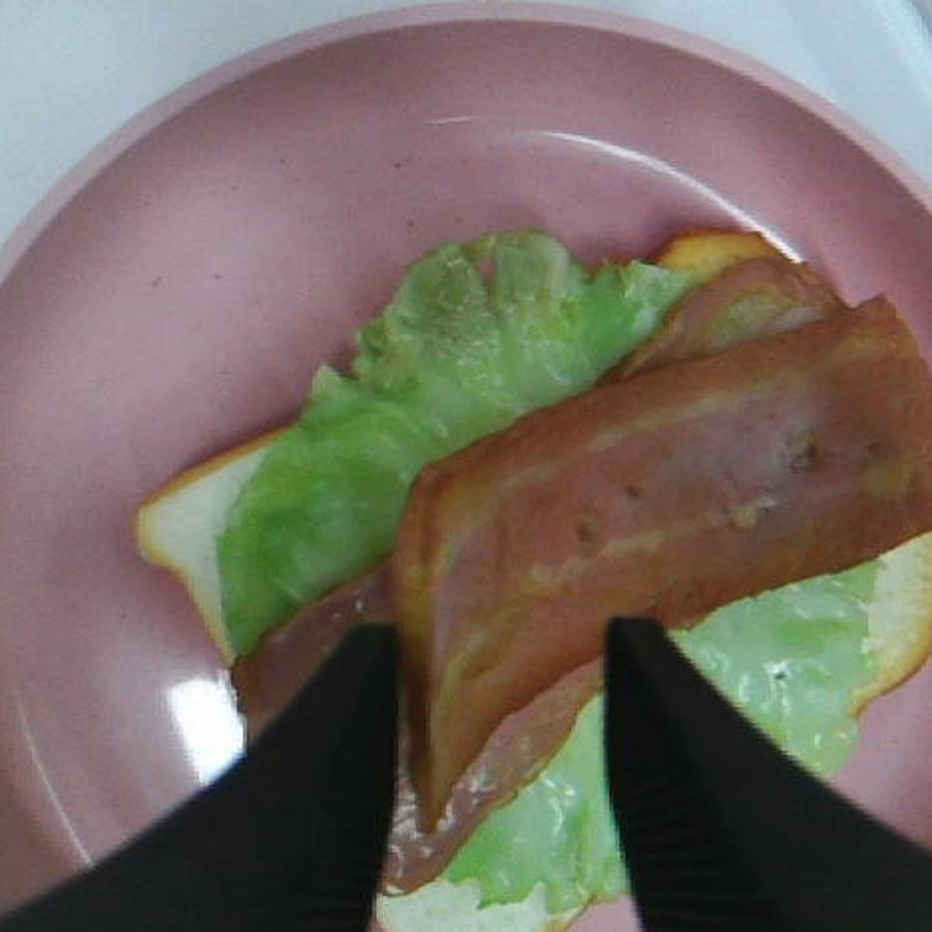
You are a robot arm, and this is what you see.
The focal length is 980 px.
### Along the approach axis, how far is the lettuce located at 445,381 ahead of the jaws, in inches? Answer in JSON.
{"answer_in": 2}

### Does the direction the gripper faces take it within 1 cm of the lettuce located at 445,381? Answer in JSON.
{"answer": false}

